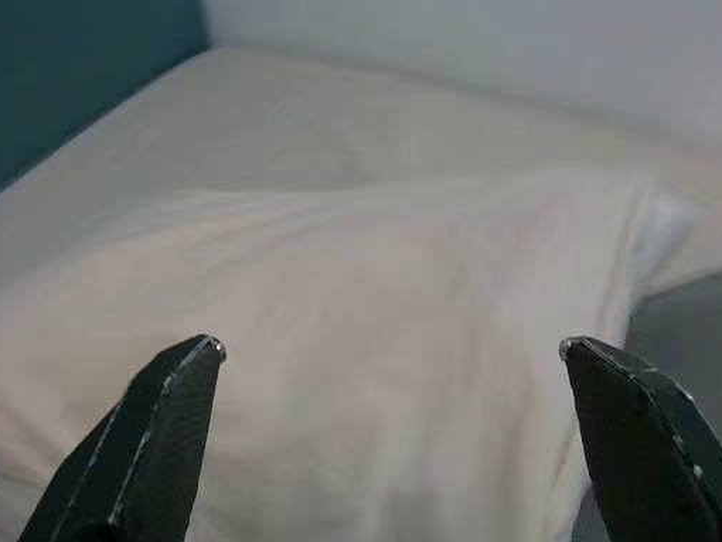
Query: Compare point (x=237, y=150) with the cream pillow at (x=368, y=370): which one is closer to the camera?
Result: the cream pillow at (x=368, y=370)
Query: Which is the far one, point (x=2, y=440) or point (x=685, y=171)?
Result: point (x=685, y=171)
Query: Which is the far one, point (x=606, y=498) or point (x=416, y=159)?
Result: point (x=416, y=159)
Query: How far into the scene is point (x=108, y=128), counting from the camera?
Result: 95.3 centimeters
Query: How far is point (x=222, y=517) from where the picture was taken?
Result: 34.9 centimeters
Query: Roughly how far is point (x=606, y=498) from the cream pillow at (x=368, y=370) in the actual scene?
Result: 20.7 centimeters
